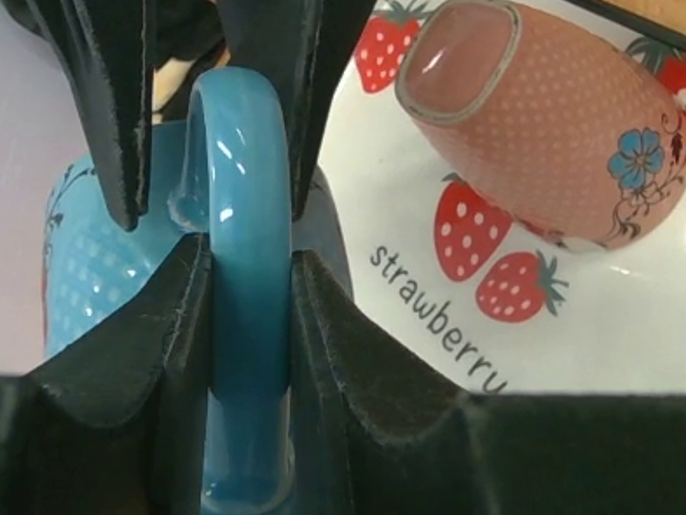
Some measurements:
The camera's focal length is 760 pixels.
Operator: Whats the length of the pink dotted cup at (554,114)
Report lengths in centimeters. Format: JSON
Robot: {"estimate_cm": 11.9}
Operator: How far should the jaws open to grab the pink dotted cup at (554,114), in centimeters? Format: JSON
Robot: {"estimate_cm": 7.2}
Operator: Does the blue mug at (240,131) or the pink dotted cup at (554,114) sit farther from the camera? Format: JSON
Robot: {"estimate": "pink dotted cup"}
